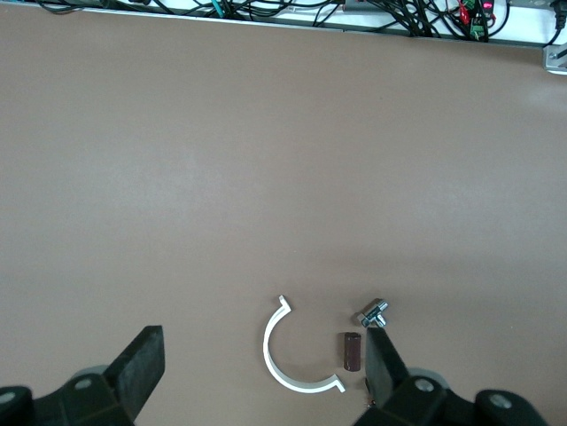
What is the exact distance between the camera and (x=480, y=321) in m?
0.632

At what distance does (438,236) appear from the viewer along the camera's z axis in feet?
2.067

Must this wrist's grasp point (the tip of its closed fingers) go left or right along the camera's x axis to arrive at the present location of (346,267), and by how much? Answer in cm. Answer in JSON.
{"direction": "right", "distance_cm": 12.1}

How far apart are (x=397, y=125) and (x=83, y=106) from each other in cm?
57.0

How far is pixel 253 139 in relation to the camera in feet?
2.038

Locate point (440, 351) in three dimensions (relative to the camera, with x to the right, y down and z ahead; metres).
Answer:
(0.285, 0.247, 0.630)

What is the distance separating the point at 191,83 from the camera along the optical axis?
618mm

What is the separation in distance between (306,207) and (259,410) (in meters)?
0.380

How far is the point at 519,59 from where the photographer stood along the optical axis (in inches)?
25.01

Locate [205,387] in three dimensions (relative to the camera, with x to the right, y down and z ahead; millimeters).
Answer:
(-147, 309, 619)

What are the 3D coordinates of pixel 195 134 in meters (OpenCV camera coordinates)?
(-0.164, -0.148, 0.618)

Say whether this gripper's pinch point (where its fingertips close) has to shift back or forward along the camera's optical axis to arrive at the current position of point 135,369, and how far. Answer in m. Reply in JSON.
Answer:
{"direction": "back", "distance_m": 0.041}

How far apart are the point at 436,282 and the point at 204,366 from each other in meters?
0.450

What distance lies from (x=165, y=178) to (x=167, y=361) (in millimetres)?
330

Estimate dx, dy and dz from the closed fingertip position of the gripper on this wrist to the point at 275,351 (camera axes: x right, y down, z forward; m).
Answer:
(-0.010, 0.183, 0.458)

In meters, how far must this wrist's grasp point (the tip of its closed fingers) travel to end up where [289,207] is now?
0.466

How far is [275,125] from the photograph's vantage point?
2.042 ft

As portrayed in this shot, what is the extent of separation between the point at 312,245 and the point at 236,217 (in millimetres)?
146

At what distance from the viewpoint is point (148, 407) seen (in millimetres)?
617

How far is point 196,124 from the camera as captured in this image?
24.34 inches

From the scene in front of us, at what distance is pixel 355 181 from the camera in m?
0.626

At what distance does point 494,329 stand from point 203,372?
543mm
